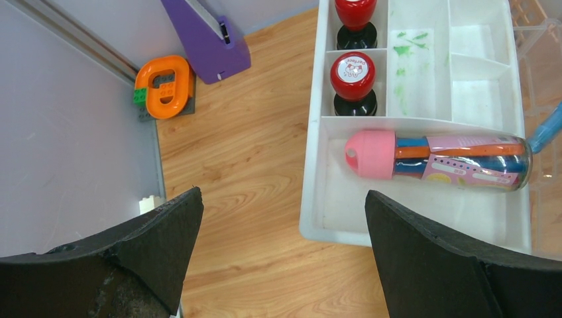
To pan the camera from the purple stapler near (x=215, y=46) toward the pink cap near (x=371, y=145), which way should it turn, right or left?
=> Right
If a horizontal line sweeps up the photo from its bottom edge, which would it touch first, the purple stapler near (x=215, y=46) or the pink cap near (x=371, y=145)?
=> The pink cap
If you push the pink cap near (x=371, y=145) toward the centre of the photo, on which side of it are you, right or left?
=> Right
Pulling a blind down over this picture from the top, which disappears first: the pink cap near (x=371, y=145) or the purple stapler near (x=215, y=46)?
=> The purple stapler
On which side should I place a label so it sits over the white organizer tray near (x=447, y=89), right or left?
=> Right
